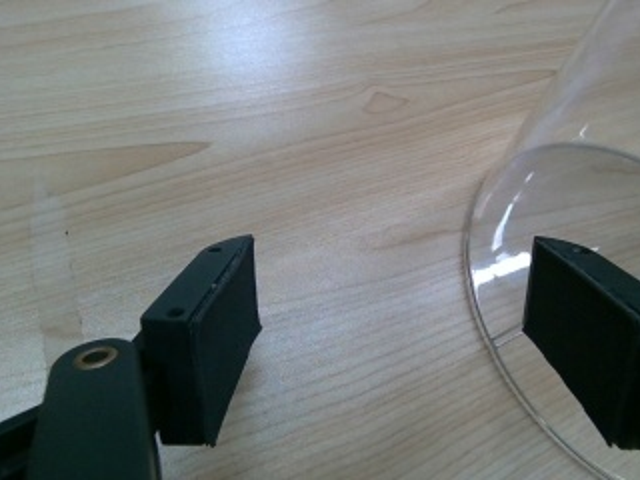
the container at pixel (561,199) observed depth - 17 cm
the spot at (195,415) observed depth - 7 cm
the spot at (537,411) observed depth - 13 cm
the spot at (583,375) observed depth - 8 cm
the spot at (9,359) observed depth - 11 cm
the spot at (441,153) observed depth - 17 cm
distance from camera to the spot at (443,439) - 12 cm
